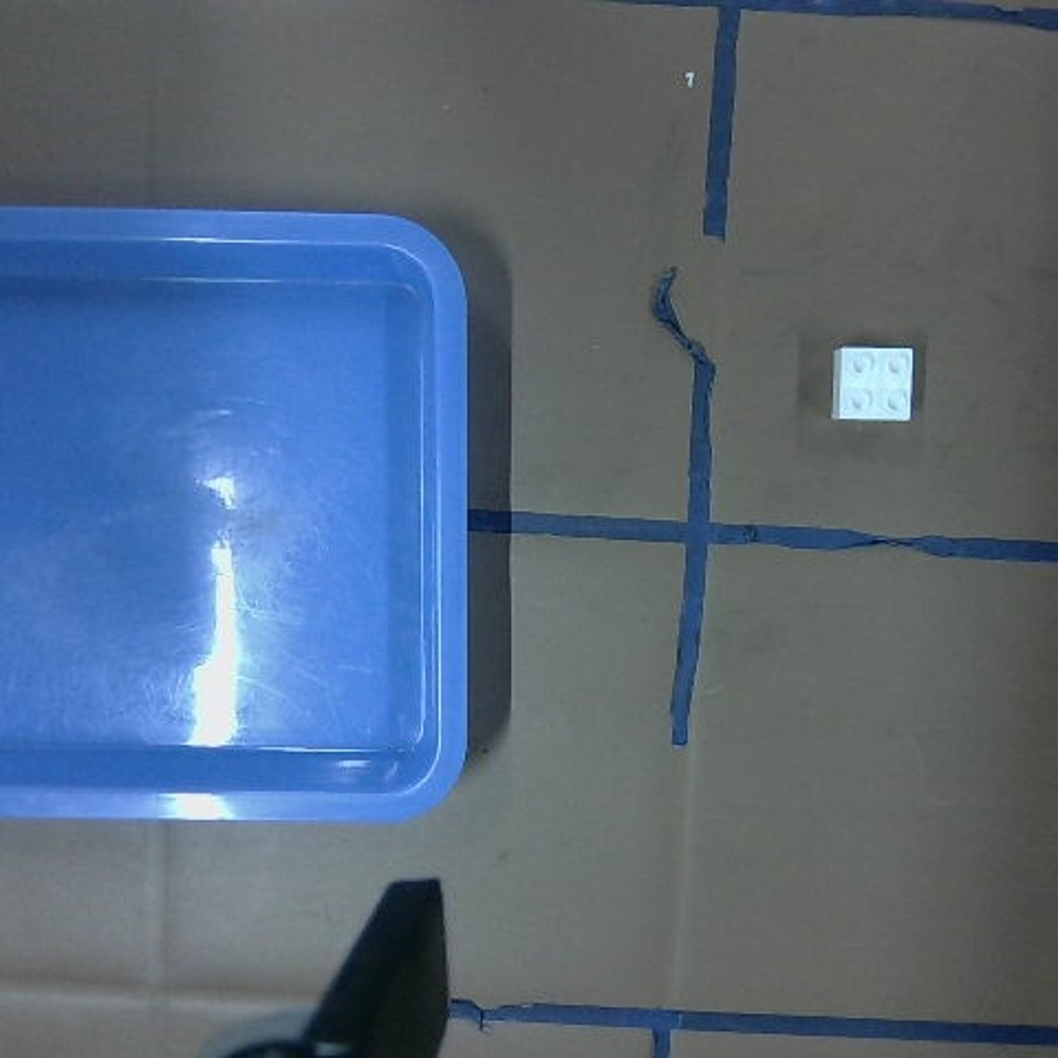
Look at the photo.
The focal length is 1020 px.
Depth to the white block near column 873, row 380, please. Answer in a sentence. Along the camera's viewing axis, the white block near column 873, row 380 is 45 cm out.
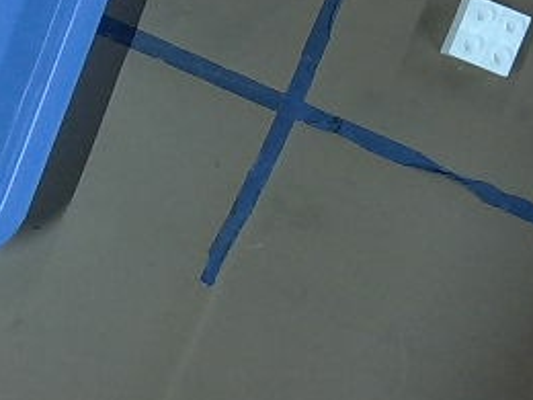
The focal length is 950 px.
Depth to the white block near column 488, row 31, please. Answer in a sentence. Along the camera's viewing axis, the white block near column 488, row 31 is 47 cm out.
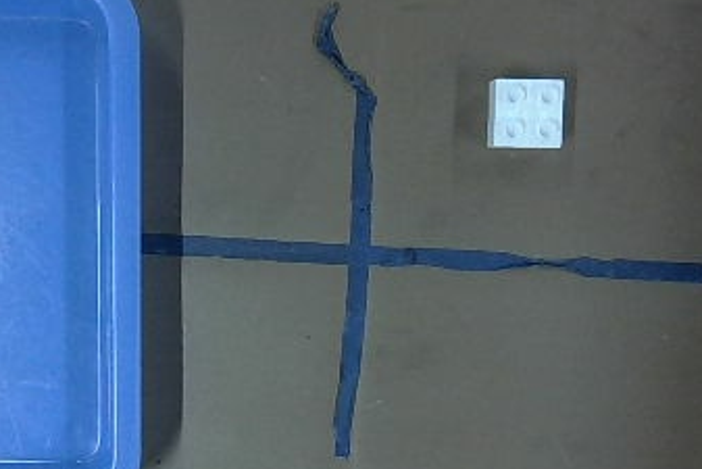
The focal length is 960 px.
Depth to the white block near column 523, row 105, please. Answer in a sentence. Along the camera's viewing axis, the white block near column 523, row 105 is 45 cm out.
